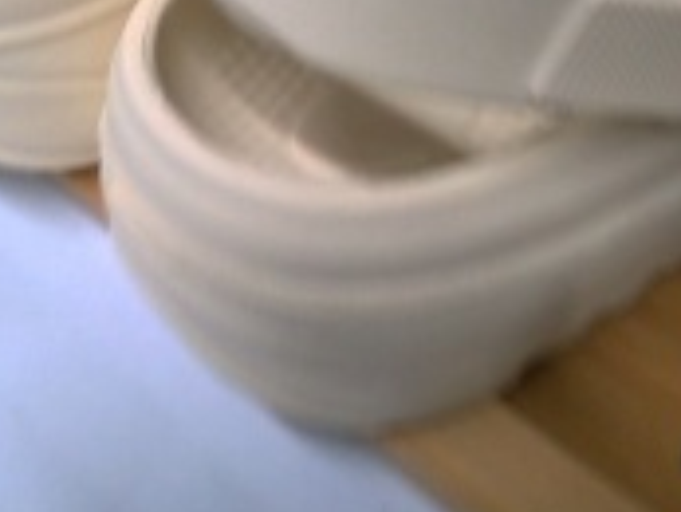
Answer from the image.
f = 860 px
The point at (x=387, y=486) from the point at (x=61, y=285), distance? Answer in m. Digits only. 0.079
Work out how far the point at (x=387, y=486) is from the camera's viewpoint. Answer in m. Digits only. 0.157
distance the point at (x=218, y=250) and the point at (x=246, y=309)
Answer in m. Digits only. 0.011
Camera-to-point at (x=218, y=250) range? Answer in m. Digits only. 0.132
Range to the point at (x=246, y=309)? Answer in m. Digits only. 0.138
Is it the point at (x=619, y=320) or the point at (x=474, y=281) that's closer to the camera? point at (x=474, y=281)
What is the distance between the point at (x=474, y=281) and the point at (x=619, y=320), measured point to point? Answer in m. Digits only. 0.053
